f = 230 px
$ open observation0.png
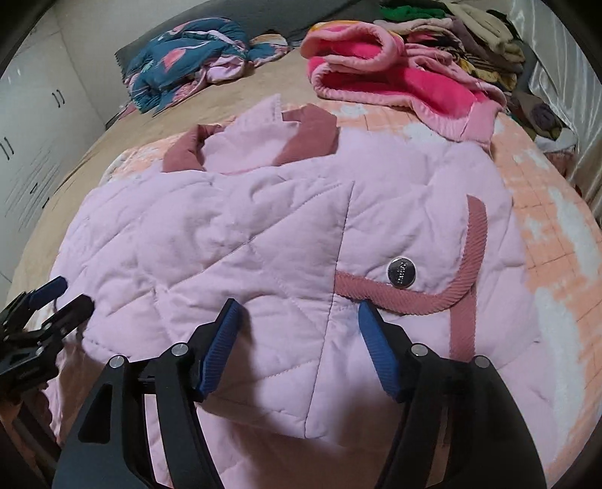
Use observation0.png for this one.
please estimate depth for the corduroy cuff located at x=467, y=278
84 millimetres.
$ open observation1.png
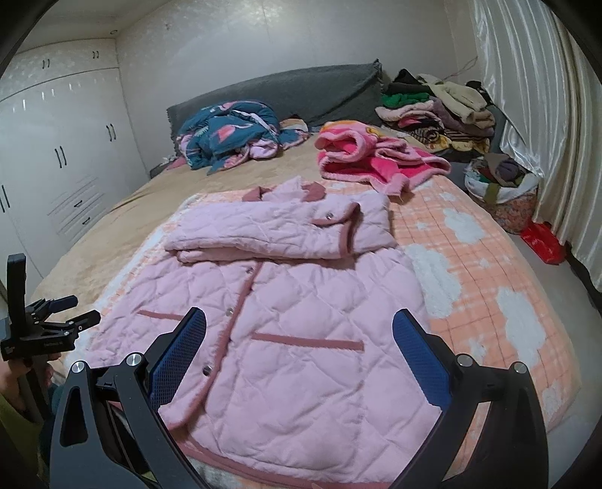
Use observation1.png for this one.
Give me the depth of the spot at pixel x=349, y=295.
317 millimetres.
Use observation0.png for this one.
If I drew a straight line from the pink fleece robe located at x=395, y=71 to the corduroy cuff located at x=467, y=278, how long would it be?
456 millimetres.
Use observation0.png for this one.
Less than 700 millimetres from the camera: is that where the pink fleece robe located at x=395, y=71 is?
Yes.
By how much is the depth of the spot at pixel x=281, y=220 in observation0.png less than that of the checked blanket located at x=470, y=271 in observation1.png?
215 millimetres.
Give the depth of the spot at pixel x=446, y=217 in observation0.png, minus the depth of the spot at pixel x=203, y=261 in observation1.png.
-362 millimetres.
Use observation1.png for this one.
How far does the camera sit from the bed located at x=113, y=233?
841 millimetres.
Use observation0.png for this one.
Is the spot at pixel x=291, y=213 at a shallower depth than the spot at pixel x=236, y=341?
No.
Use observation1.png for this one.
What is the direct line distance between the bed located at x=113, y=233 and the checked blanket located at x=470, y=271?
1318 millimetres.
